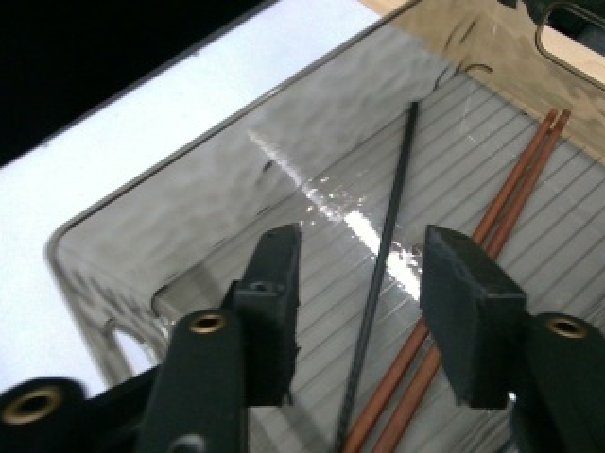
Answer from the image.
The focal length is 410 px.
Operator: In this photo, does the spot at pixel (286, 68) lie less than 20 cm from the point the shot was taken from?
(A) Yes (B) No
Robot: B
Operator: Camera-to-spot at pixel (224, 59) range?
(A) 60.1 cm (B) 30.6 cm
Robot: B
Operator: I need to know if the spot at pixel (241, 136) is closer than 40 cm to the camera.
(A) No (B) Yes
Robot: B
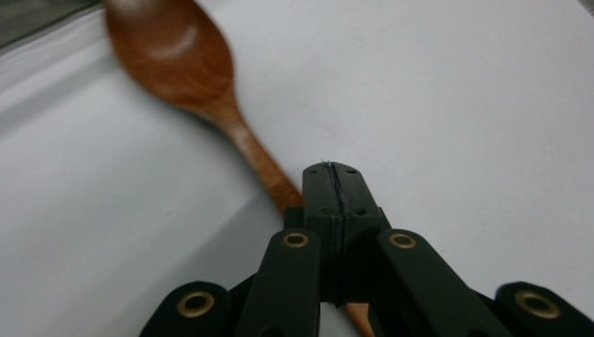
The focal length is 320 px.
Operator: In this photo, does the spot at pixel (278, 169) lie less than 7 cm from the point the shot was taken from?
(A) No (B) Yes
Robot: A
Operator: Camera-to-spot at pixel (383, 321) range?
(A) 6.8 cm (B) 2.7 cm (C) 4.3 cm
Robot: A
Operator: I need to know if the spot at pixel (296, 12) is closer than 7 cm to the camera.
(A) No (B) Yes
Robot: A
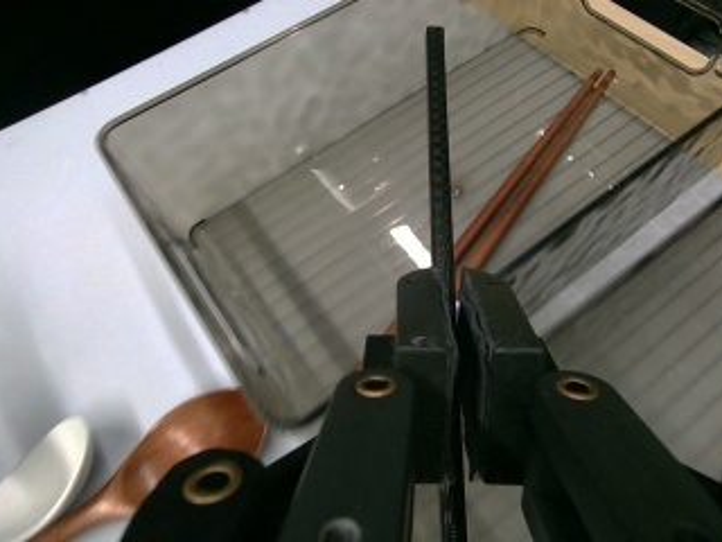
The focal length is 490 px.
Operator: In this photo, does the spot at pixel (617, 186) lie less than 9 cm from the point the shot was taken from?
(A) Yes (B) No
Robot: B
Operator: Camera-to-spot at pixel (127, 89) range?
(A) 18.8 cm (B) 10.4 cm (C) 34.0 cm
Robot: C
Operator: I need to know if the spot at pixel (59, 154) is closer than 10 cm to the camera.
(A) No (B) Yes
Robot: A
